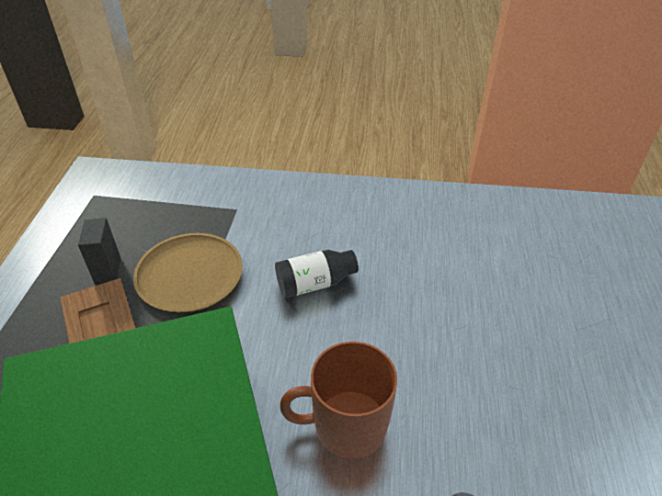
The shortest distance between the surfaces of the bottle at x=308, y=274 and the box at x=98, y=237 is 20.0 centimetres.
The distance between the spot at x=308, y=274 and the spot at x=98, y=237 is 25.1 centimetres.
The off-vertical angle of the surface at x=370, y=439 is 3°.
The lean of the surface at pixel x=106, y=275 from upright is 0°.
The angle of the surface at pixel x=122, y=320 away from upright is 90°.
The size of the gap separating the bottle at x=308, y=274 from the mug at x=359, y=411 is 13.4 centimetres.
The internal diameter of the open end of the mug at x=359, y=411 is 7.5 centimetres.
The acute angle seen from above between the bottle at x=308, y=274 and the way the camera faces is 70°.
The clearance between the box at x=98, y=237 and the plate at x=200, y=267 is 2.3 centimetres.
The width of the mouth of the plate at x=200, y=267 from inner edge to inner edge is 12.7 centimetres.
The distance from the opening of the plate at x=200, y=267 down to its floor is 0.9 centimetres.
